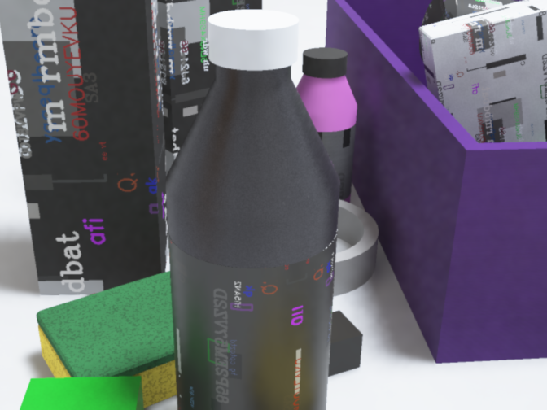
[INFO] Distance (the spot at pixel (126, 276), the box at pixel (512, 71)): 25.0 cm
[INFO] viewer distance to the spot at pixel (356, 161): 56.6 cm
[INFO] the spot at pixel (352, 71) z distance from camera: 57.1 cm
[INFO] the box at pixel (512, 71) depth from viewpoint: 41.2 cm
[INFO] lens-to-bottle at pixel (252, 230) distance: 24.2 cm
[INFO] excess range of the spot at pixel (126, 276) relative to the spot at pixel (33, 19): 6.9 cm
[INFO] range delta the spot at pixel (530, 248) minus the spot at pixel (302, 310): 9.4 cm
[INFO] the spot at pixel (398, 280) range from camera: 45.3 cm
